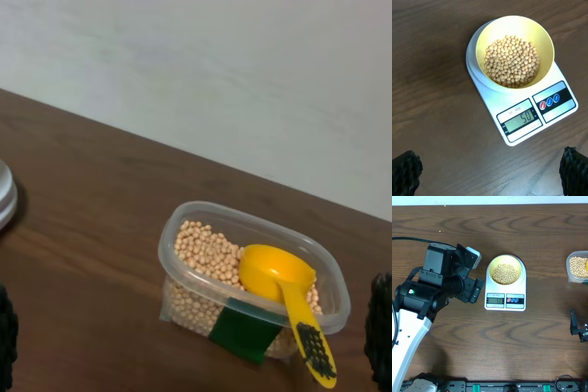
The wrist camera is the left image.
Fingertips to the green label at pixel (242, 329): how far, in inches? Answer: 7.8 in.
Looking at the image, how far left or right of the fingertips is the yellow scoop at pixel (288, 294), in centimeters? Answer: Right by 7.7 cm.
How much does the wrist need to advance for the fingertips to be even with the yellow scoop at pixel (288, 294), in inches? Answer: 5.5 in.
